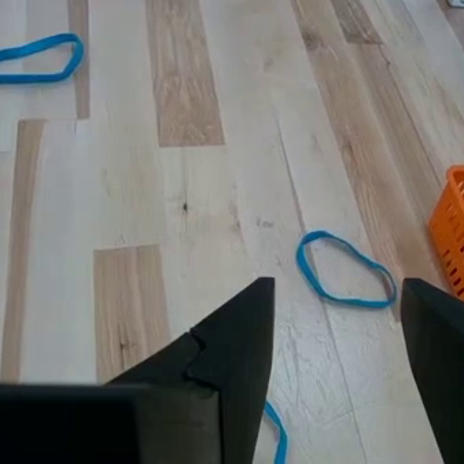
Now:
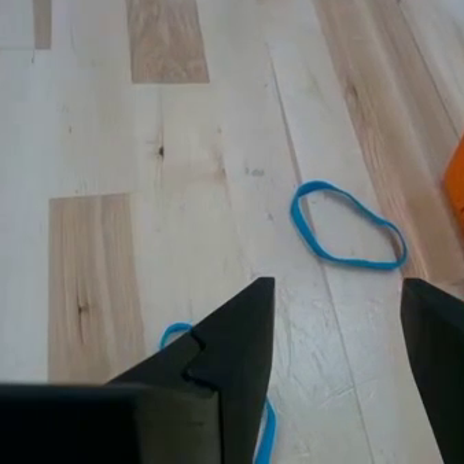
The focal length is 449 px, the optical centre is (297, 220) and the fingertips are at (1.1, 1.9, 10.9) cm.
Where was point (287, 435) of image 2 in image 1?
[297, 454]
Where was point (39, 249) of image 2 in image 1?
[86, 294]
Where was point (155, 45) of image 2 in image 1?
[178, 113]
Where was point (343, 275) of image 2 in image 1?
[342, 313]
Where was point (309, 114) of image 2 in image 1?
[311, 170]
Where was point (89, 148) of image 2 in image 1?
[125, 206]
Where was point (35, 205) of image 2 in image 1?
[81, 256]
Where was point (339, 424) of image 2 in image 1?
[341, 444]
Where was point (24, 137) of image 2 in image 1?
[70, 197]
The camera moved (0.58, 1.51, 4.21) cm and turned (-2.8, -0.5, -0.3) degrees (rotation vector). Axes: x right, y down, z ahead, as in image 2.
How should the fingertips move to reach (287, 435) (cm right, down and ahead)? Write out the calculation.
In image 1: (297, 454)
Lens distortion: small
Without the rotation = (297, 454) rotated by (2.8, 0.5, 0.3) degrees = (300, 427)
Disparity in x = 300 - 287 = 13 px
Pixels from centre = 300 - 297 = 3 px
Depth = (focal length · move right - pixels from centre · move ahead) / disparity = (449 · 0.58 - 3 · 4.21) / 13 = (260.42 - 12.63) / 13 = 247.79 / 13 = 19.1 cm
Right of the camera = (x - centre x) · depth / focal length = (287 - 297) · 19.1 / 449 = -0.4 cm
Down from the camera = (y - centre y) · depth / focal length = (435 - 220) · 19.1 / 449 = 9.1 cm
From the fingertips = (right, down, depth) - fingertips = (-0.4, 9.1, 19.1) - (1.1, 1.9, 10.9) = (-1.5, 7.2, 8.2) cm
Would the fingertips close on that exact spot? no
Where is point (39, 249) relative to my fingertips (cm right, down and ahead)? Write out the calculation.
In image 1: (86, 294)
Lens distortion: small
Without the rotation = (86, 294) rotated by (2.8, 0.5, 0.3) degrees = (92, 270)
Disparity in x = 92 - 39 = 53 px
Pixels from centre = 92 - 297 = -205 px
Depth = (focal length · move right - pixels from centre · move ahead) / disparity = (449 · 0.58 - (-205) · 4.21) / 53 = (260.42 - (-863.05)) / 53 = 1123.47 / 53 = 21.2 cm
Right of the camera ≈ -12.4 cm
Down from the camera ≈ 1.3 cm
From the fingertips = (right, down, depth) - fingertips = (-12.4, 1.3, 21.2) - (1.1, 1.9, 10.9) = (-13.5, -0.6, 10.3) cm
Would the fingertips close on that exact spot? no
